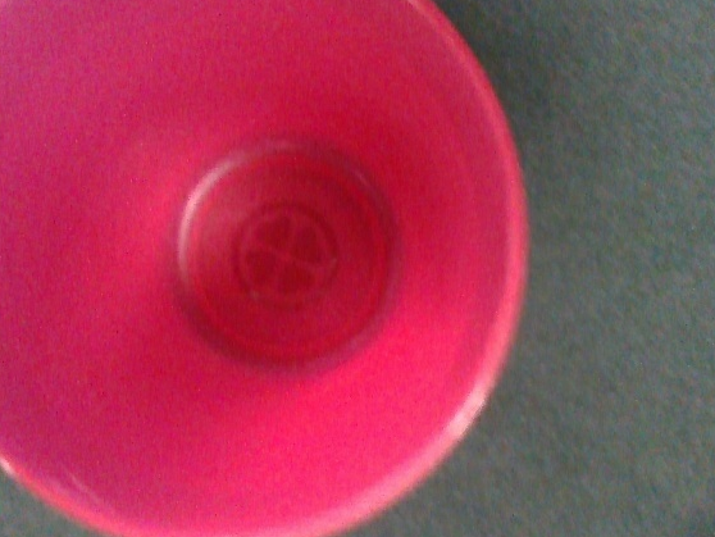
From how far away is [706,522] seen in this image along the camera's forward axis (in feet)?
0.579

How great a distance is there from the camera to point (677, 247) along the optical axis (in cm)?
17.8

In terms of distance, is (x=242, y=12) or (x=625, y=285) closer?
(x=242, y=12)

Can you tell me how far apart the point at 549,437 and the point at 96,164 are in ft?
0.372

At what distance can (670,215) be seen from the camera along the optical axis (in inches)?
7.00

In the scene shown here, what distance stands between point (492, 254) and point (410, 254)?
67 mm

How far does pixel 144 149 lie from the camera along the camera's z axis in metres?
0.147

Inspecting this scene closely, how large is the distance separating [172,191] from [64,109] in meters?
0.050

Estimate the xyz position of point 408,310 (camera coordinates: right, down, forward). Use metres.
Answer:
(0.011, 0.009, 0.163)

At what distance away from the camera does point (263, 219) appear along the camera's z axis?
178 mm

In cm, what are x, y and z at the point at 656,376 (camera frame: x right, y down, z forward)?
(6.7, 2.4, 17.7)

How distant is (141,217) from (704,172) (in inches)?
4.88

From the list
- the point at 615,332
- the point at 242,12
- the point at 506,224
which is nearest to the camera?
the point at 506,224

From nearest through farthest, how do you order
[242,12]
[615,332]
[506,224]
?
[506,224], [242,12], [615,332]

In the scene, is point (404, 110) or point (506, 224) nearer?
point (506, 224)

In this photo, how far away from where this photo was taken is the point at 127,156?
0.471 feet

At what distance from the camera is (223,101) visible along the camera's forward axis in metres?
0.150

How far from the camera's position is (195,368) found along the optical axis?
0.524ft

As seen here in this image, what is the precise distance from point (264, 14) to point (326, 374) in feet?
0.270

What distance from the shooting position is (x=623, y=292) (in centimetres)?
17.8

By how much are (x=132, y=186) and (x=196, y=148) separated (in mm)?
19

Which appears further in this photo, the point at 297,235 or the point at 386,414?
the point at 297,235

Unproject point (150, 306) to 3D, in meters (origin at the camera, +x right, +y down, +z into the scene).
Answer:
(-0.043, 0.008, 0.161)
